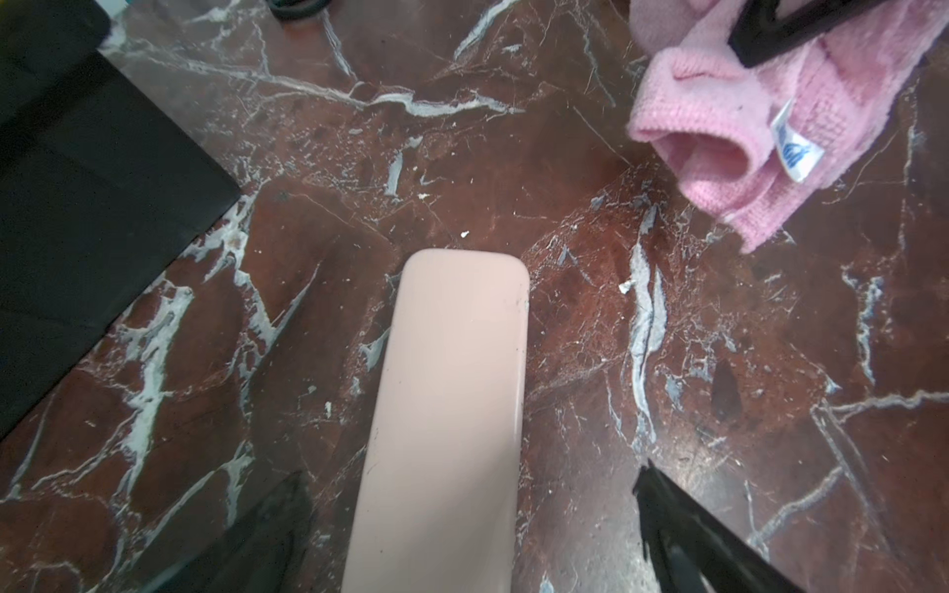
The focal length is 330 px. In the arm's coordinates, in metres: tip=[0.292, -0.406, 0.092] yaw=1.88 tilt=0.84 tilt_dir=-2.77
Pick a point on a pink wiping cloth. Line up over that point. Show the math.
Pink wiping cloth: pixel (707, 105)
Going straight down, the gripper lands at: (483, 465)
Offset right in the image ≈ 0.083 m
Offset up in the image ≈ 0.111 m
Image right, in the arm's axes = (cos(yaw), sin(yaw)) = (cos(1.88), sin(1.88)) = (-0.304, 0.953)
Image up, in the arm's axes = (-sin(yaw), cos(yaw)) = (-0.953, -0.304)
Move = offset right * image right + offset up * image up = 0.083 * (-0.304, 0.953) + 0.111 * (-0.953, -0.304) = (-0.131, 0.045) m
Goal = tip + move = (0.292, -0.406) + (-0.131, 0.045) = (0.161, -0.361) m
Length of the move = sqrt((-0.131)^2 + 0.045^2) = 0.139 m
Lined up before the move (within 0.02 m)? 0.139 >= 0.02, so no
